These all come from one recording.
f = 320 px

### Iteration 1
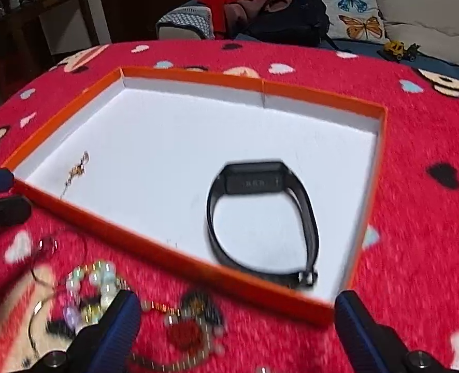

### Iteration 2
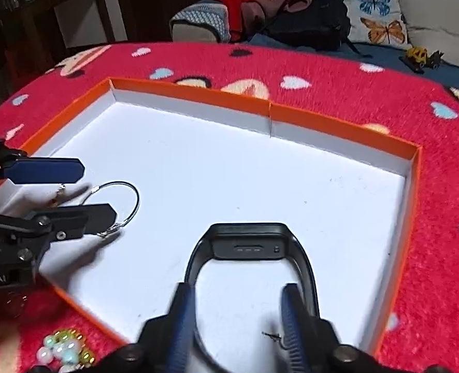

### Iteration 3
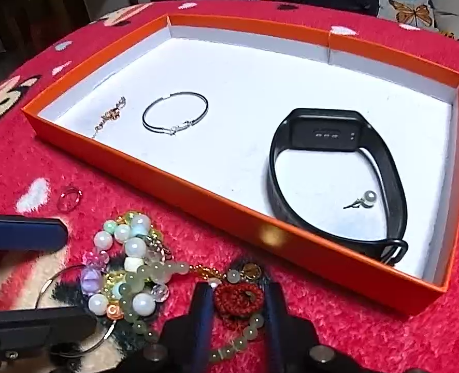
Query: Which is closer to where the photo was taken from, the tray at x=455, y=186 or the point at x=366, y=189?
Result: The tray at x=455, y=186 sits closer.
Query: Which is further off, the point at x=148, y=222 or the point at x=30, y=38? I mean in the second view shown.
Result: The point at x=30, y=38 is more distant.
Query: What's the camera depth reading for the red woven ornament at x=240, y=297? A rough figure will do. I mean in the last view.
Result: 0.12 m, roughly.
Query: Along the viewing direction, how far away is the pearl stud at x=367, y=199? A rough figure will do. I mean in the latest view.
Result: It's about 0.15 m away.
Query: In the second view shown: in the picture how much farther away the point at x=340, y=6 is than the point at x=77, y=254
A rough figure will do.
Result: The gap is 1.01 m.
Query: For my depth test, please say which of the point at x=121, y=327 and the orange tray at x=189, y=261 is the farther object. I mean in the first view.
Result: The orange tray at x=189, y=261 sits farther back.
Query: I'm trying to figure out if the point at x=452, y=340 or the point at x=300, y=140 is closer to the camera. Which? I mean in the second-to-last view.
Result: The point at x=452, y=340 sits closer.
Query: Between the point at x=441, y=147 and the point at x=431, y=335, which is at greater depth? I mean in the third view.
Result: That would be the point at x=441, y=147.
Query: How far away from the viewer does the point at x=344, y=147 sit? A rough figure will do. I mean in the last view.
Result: 0.17 m, roughly.
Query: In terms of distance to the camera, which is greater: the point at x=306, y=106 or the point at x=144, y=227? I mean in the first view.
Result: I'd go with the point at x=306, y=106.
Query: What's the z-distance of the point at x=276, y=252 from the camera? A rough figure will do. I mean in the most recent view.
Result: Roughly 0.14 m.
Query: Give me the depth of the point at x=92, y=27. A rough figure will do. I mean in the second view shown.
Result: Depth: 2.34 m.
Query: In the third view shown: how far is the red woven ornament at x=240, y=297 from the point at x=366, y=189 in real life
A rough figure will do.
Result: The distance is about 0.09 m.
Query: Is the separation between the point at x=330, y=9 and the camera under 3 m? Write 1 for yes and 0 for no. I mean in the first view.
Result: 1
